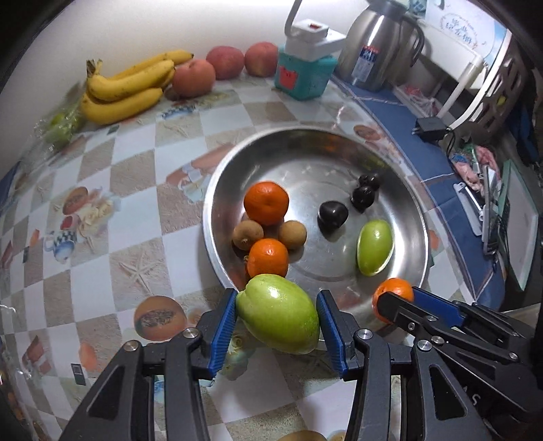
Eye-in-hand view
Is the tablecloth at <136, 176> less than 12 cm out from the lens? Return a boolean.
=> false
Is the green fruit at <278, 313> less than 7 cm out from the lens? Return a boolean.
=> false
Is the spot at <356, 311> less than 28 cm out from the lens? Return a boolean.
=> true
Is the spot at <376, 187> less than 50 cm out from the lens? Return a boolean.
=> true
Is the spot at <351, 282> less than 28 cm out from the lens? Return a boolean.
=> true
